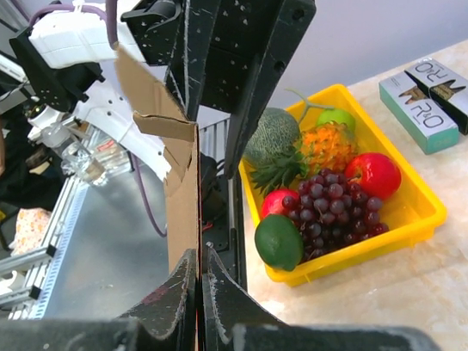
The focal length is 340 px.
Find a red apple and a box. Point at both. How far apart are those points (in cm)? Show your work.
Red apple: pixel (371, 169), depth ≈ 48.7 cm
Box: pixel (434, 131), depth ≈ 52.6 cm
Gap across the image ≈ 13.7 cm
Depth gap = 52.6 - 48.7 = 3.9 cm
Distance = sqrt(gap across the image^2 + depth gap^2) = sqrt(13.7^2 + 3.9^2) = 14.2 cm
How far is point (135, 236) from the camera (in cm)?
77.3
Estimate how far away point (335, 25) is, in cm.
70.6
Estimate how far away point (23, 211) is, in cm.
252.9
